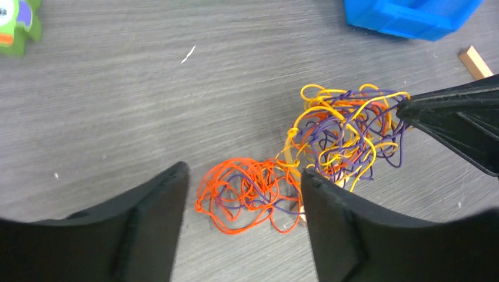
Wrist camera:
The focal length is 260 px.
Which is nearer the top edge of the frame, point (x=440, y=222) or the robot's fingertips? the robot's fingertips
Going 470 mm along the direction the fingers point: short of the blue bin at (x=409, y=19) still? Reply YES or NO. NO
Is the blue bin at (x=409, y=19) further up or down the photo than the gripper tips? up
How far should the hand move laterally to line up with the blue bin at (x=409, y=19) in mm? 204 to the right
